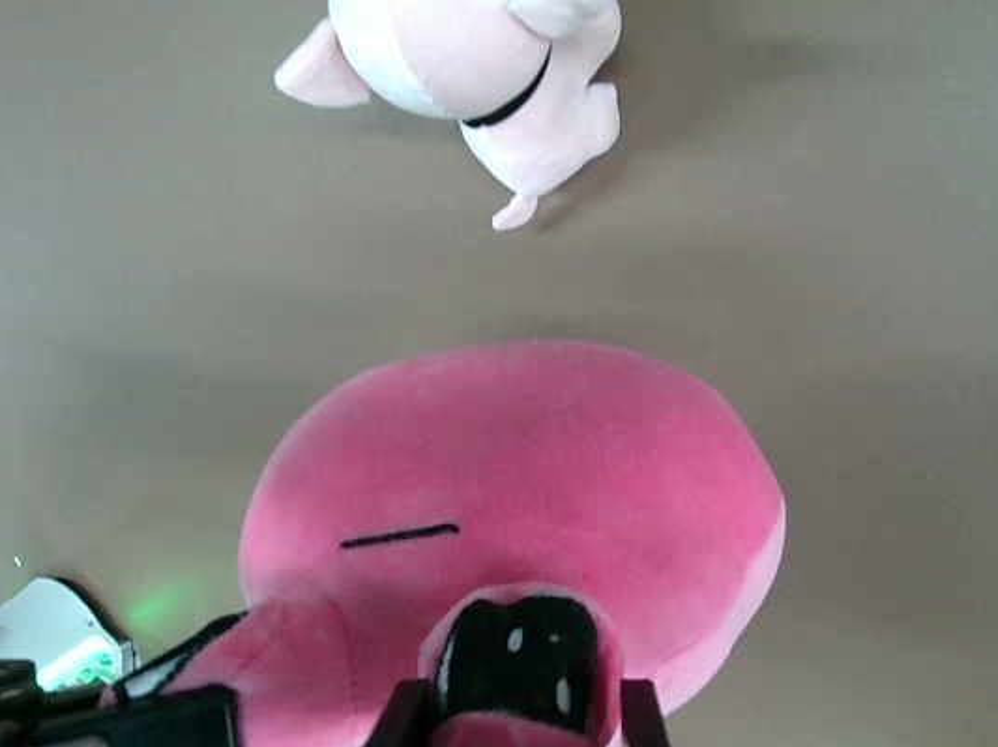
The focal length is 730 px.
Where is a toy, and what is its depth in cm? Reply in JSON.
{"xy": [523, 525], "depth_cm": 20.5}
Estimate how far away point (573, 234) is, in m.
0.494
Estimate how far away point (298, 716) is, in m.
0.190
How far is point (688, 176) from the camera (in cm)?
45.2
